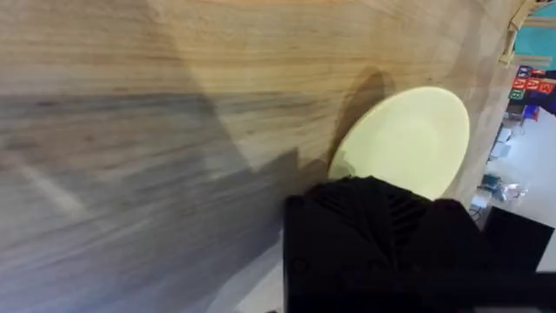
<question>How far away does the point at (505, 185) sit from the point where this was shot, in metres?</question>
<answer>Around 2.24 m</answer>
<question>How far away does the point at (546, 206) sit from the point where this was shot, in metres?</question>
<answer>Around 2.13 m</answer>
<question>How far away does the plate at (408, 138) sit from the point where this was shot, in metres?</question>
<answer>Around 0.21 m</answer>
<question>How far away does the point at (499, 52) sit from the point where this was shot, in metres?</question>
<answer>Around 0.56 m</answer>
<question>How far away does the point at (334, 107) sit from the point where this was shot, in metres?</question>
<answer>Around 0.18 m</answer>
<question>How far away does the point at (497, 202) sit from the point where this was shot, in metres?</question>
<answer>Around 2.28 m</answer>
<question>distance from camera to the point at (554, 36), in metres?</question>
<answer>Around 0.54 m</answer>
